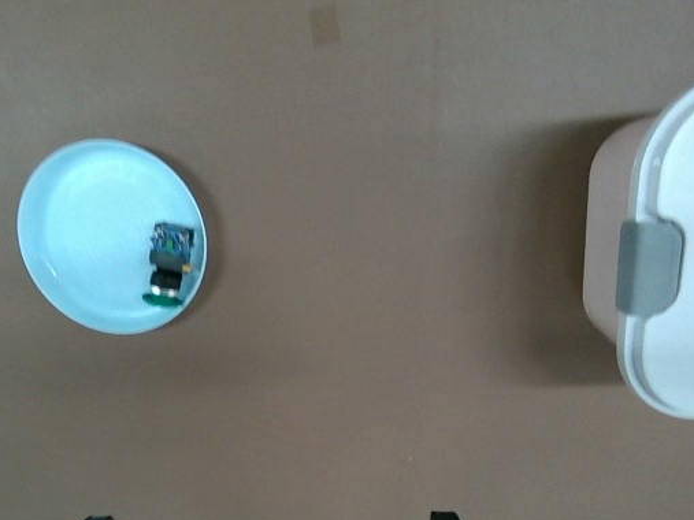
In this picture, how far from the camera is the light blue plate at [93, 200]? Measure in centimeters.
Its depth is about 51.4 centimeters.

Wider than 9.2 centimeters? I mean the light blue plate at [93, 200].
yes

